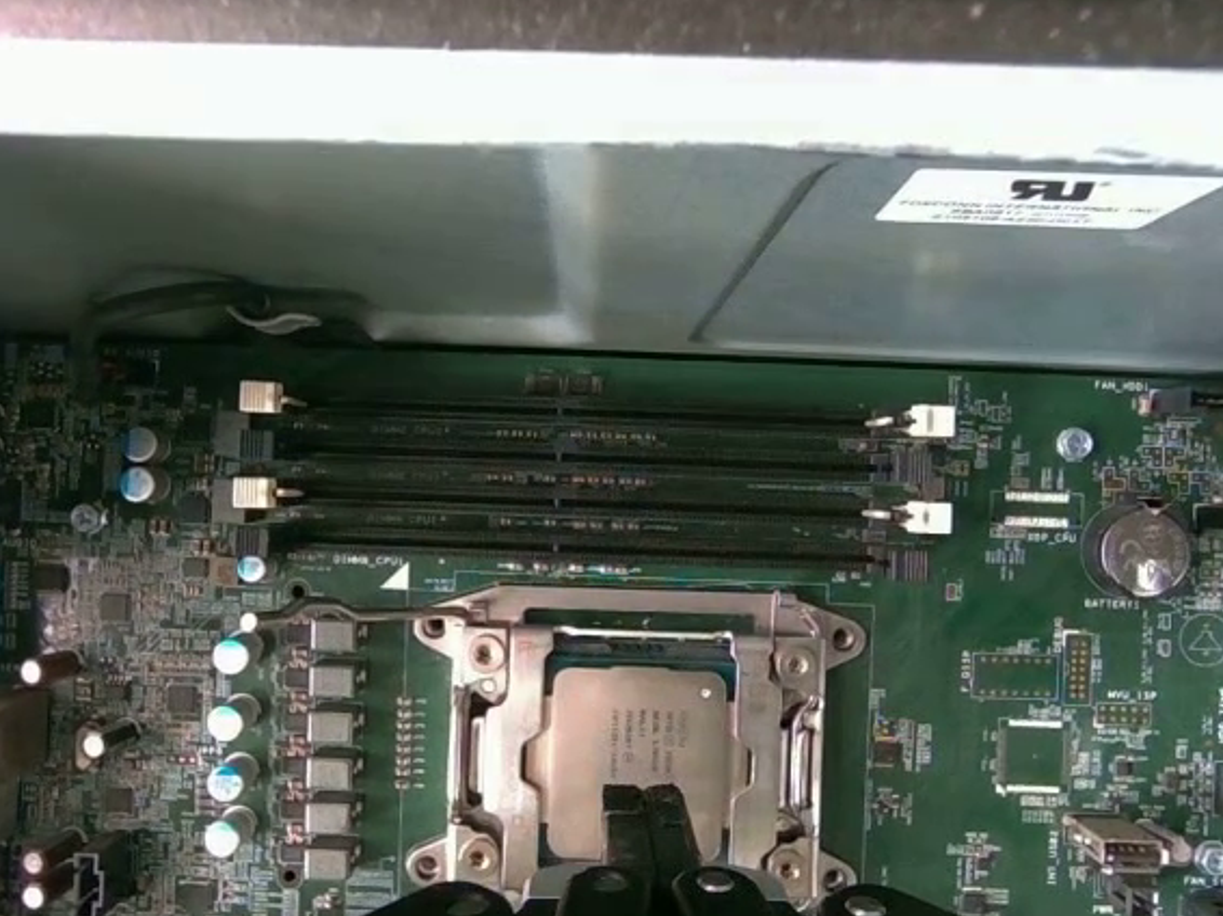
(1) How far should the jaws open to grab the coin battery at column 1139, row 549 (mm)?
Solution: about 23 mm
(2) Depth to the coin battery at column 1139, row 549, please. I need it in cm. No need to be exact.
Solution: about 19 cm
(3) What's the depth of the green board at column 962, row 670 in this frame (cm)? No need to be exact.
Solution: about 20 cm
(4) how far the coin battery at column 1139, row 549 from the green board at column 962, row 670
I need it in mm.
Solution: about 48 mm
